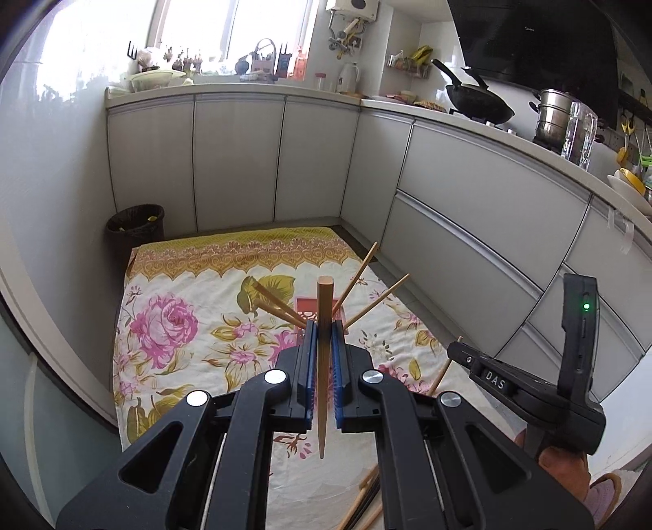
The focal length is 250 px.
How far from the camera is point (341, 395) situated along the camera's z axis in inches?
2.85

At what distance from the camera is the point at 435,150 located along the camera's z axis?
80.4 cm

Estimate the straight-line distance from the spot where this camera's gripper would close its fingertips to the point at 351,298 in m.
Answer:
0.44

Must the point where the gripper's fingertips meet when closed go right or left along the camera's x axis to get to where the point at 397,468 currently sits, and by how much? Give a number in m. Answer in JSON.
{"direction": "right", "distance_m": 0.016}

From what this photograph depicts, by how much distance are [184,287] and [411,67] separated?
1706 millimetres

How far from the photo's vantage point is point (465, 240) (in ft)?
2.55

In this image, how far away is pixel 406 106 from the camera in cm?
83.3

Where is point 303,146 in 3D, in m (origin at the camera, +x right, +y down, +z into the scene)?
(-0.112, -0.579, 1.113)

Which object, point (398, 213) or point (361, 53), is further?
point (361, 53)

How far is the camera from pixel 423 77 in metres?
1.22

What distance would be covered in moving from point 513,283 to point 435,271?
33.5 centimetres

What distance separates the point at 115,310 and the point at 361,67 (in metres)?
2.00

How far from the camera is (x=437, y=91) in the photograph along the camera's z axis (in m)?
1.19

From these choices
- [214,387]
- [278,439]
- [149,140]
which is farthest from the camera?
[149,140]

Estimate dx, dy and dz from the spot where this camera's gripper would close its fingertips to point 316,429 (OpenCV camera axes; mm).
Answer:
(-14, 201, 179)

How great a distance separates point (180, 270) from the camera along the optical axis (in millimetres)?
525

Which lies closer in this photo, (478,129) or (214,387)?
(214,387)

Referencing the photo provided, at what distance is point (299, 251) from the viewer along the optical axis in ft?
2.22

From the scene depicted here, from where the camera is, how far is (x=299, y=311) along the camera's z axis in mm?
405

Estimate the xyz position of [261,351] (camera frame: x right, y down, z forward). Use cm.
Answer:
(-11.3, 14.7, 41.1)

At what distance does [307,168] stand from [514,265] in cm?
101.5

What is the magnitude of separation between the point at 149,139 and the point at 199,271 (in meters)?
0.72

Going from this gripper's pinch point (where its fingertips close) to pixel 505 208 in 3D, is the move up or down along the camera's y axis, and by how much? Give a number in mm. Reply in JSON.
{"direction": "up", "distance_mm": 213}

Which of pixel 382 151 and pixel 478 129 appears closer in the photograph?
pixel 478 129

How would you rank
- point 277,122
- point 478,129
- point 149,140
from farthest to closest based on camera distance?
1. point 277,122
2. point 149,140
3. point 478,129

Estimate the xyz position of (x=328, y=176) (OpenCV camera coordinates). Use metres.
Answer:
(0.009, -0.479, 1.282)

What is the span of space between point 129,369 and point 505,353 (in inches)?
40.23
